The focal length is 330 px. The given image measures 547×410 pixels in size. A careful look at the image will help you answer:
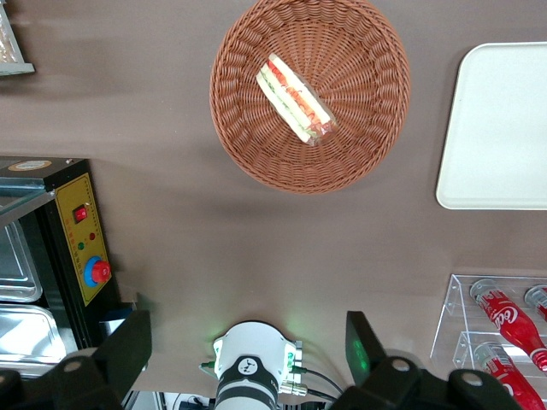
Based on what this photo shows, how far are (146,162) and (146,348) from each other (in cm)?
51.9

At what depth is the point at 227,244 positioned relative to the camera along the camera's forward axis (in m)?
0.665

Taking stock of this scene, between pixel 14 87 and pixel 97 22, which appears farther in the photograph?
pixel 14 87

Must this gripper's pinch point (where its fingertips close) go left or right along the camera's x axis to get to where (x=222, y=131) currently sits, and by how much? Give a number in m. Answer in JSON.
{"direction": "left", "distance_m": 0.070}

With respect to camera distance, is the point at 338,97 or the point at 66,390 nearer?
the point at 66,390

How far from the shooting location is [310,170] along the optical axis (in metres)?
0.564

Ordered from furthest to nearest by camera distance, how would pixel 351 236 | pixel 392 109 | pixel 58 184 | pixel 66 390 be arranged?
pixel 351 236, pixel 58 184, pixel 392 109, pixel 66 390

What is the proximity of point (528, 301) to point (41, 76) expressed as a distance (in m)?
0.992

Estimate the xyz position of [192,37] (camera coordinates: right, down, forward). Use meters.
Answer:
(-0.130, -0.269, 0.514)

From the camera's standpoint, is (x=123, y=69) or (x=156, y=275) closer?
(x=123, y=69)

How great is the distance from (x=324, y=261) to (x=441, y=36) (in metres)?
0.429

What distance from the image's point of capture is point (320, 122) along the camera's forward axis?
430mm

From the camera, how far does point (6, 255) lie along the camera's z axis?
56.2cm

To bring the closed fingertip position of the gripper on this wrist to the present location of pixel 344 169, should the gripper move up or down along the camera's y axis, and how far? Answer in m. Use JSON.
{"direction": "up", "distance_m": 0.118}

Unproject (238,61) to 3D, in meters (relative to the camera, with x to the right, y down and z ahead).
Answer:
(-0.056, -0.224, 0.498)

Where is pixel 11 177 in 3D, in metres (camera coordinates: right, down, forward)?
(-0.410, -0.050, 0.510)

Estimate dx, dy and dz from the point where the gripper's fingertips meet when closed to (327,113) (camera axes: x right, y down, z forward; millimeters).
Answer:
(80, -179, 272)

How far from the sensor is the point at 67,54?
1.767 ft

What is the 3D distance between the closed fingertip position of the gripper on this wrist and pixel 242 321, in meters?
0.619

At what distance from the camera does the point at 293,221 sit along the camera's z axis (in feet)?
2.076

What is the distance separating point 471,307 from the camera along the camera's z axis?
2.223ft

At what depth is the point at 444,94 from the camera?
1.708 feet

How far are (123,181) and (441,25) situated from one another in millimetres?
591

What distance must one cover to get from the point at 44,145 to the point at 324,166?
20.16 inches

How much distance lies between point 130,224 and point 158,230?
0.190 ft

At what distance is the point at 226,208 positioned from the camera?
632 mm

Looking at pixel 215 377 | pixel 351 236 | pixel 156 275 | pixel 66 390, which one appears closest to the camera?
pixel 66 390
